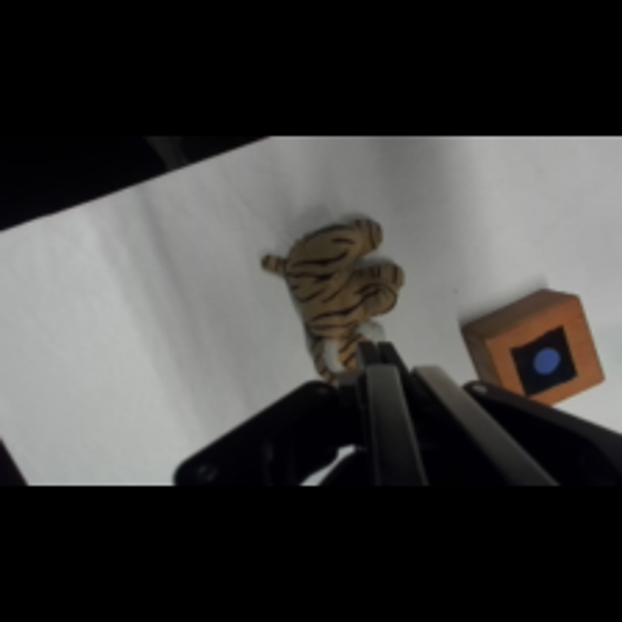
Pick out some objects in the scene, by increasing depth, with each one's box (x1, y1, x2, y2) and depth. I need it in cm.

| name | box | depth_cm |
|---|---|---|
| tiger plush toy | [264, 219, 405, 383] | 25.1 |
| orange wooden box | [464, 289, 605, 405] | 28.3 |

